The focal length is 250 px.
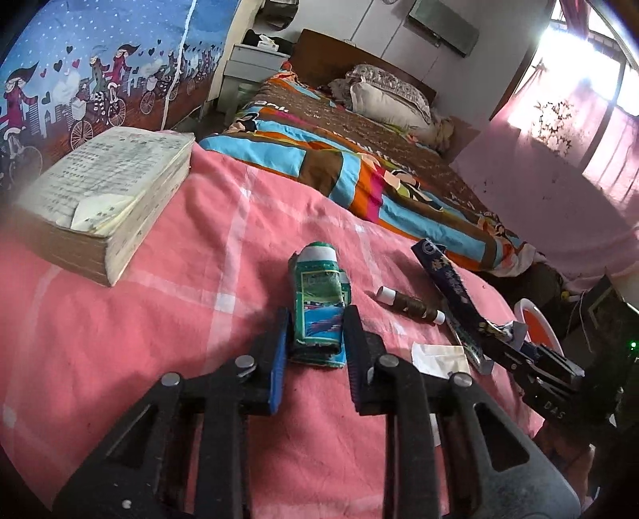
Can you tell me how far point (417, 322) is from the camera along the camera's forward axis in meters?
0.159

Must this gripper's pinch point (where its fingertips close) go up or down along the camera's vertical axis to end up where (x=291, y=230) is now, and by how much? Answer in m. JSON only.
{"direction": "up", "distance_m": 0.052}

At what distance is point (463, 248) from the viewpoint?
577 millimetres

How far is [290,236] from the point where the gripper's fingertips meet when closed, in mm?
65

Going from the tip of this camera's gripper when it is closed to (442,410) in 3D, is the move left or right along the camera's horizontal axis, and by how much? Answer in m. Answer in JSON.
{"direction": "right", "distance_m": 0.042}

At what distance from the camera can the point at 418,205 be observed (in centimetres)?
53.5

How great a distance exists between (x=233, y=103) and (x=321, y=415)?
6.591 feet

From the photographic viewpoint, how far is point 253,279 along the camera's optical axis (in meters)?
0.129

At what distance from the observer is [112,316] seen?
79 mm

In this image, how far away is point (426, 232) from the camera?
54.4 centimetres

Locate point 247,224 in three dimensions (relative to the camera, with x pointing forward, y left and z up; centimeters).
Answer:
(15.6, 4.4, 2.0)

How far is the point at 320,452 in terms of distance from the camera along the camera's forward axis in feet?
0.259

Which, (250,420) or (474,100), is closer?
(250,420)

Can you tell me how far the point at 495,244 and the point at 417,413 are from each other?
79.6 centimetres

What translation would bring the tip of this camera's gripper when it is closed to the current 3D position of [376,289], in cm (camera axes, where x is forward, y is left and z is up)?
(3.7, -4.3, 1.1)

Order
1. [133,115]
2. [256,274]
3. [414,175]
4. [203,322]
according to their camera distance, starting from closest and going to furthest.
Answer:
[203,322]
[256,274]
[133,115]
[414,175]

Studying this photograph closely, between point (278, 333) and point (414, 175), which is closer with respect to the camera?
point (278, 333)

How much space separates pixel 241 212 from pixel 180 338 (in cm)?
9.6

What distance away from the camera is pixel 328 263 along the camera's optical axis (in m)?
0.128

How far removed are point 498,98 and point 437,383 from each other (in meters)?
2.156

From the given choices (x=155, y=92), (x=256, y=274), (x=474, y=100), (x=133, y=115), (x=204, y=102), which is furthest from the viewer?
(x=474, y=100)

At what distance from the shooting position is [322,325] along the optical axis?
0.353 feet

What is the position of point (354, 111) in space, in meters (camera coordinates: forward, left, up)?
(1.494, -0.275, 1.005)

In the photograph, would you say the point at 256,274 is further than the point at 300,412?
Yes

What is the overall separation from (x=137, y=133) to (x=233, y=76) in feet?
6.090

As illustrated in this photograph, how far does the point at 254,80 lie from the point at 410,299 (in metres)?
1.946

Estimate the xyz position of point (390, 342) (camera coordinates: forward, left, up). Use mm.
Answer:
(136, -45, -53)
